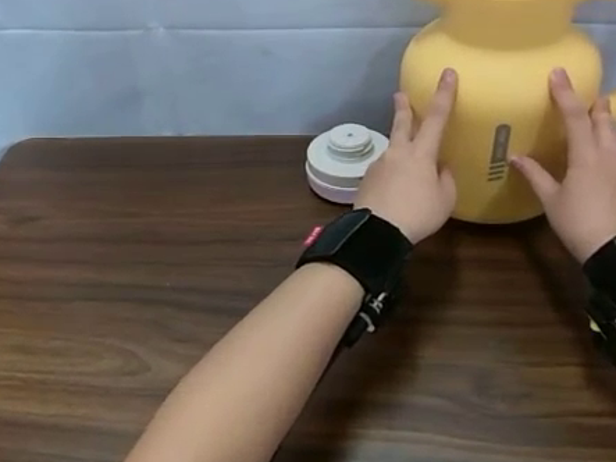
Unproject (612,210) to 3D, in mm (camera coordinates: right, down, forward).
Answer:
(202, -17, 469)

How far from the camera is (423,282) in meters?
0.60

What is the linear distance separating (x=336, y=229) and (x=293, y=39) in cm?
28.7

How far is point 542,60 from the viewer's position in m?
0.50

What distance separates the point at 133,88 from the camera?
0.72 meters

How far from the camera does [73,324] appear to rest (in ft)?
1.95

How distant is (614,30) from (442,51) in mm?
201

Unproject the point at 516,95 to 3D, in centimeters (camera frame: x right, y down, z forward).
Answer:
(15.8, -11.6, 51.5)

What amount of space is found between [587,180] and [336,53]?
0.944 ft

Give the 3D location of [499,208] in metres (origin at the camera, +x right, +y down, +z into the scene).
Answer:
(0.163, -0.024, 0.593)

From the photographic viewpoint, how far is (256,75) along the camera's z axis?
2.262 feet

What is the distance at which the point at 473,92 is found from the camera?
523 mm

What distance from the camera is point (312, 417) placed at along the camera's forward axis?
0.53 m

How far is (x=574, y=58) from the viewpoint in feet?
1.67

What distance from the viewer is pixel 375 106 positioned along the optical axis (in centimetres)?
70.3
